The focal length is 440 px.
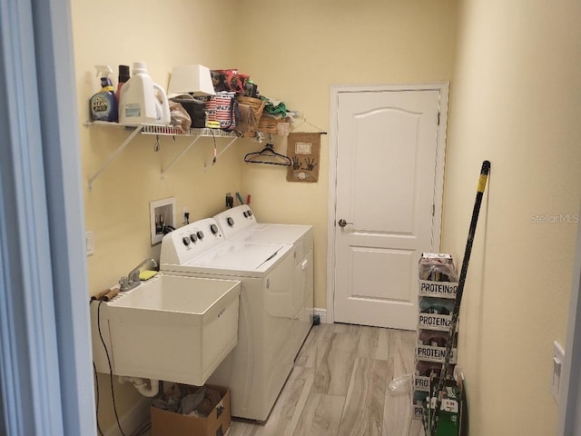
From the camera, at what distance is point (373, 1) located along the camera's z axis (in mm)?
3539

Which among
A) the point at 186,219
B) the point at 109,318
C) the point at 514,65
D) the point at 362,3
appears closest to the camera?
the point at 514,65

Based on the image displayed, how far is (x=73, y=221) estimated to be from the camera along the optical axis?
797mm

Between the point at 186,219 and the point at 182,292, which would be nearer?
the point at 182,292

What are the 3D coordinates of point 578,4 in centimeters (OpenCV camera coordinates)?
(59, -44, 90)

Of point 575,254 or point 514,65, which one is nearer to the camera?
point 575,254

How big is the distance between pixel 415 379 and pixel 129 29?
8.18 ft

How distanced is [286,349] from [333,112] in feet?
6.56

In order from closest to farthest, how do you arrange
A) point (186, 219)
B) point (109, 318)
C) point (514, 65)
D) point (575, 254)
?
1. point (575, 254)
2. point (514, 65)
3. point (109, 318)
4. point (186, 219)

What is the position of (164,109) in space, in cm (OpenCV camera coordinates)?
(-62, -53, 214)

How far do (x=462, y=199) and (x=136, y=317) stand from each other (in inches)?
74.5

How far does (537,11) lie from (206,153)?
8.05 feet

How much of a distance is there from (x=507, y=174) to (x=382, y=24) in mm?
2498

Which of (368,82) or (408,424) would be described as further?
(368,82)

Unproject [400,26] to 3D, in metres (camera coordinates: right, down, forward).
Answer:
(0.89, -1.54, 3.51)

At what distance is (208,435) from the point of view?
2.24m

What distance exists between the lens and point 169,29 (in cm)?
266

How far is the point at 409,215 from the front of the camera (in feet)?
12.2

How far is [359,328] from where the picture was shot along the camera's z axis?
12.8 ft

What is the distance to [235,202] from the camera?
387 cm

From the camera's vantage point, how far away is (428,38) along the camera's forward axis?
11.4 feet

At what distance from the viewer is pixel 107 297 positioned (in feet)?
6.82

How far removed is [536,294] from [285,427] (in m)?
1.85
